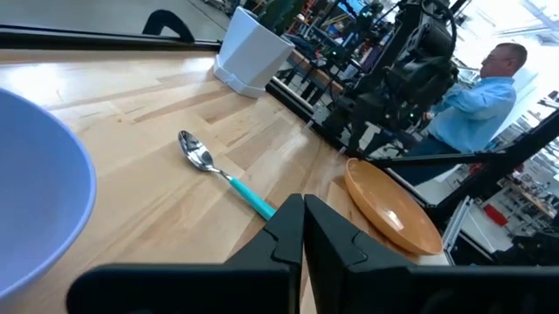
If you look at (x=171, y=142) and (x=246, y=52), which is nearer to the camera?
(x=171, y=142)

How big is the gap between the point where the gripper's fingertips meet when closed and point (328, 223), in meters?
0.032

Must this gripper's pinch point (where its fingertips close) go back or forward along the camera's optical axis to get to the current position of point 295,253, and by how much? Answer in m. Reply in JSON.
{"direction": "back", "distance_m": 0.047}

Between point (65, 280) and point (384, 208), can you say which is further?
point (384, 208)

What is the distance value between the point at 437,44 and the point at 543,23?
4.919 metres

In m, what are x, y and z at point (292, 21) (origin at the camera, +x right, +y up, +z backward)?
(0.023, 0.301, -0.612)

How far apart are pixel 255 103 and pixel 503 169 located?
0.601 metres

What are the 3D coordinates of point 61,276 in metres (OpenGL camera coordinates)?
(-0.144, -0.077, -0.183)

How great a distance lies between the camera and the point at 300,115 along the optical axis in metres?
0.766

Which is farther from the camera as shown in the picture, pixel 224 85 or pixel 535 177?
pixel 535 177

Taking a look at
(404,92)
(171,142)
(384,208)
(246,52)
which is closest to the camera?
(171,142)

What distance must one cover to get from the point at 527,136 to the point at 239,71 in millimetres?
652

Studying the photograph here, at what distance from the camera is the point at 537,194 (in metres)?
3.830

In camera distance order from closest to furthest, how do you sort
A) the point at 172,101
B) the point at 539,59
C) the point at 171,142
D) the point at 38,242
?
1. the point at 38,242
2. the point at 171,142
3. the point at 172,101
4. the point at 539,59

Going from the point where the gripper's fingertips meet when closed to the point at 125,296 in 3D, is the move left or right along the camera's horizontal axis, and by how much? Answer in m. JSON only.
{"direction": "left", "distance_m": 0.029}

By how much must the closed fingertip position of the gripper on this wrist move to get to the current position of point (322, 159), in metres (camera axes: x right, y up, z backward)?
(0.081, 0.020, -0.521)

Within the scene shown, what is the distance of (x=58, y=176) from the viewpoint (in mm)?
166

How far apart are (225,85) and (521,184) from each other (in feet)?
16.203

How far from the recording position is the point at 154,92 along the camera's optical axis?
1.366 feet

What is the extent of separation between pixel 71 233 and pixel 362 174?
62.4cm

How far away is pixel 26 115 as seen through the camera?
166 mm

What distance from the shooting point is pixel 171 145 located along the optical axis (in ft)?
1.150

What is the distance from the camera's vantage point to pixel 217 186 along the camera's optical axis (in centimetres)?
34.5

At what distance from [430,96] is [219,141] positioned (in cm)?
39.5

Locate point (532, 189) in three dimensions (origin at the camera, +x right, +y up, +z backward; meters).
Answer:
(3.498, -0.420, -3.903)

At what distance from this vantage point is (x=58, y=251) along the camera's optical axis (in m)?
0.123

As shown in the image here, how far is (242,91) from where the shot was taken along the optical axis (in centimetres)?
62.3
